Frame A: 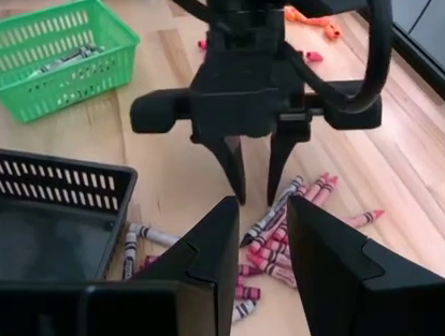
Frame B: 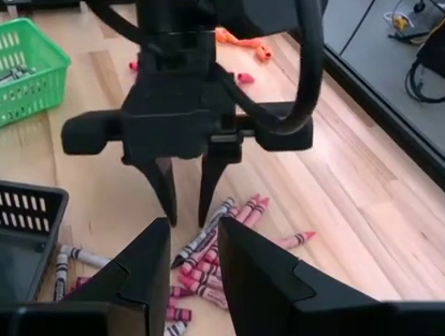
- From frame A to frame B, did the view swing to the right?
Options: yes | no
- yes
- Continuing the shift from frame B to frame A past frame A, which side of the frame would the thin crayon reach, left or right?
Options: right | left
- right
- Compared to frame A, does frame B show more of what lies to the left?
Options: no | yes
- no
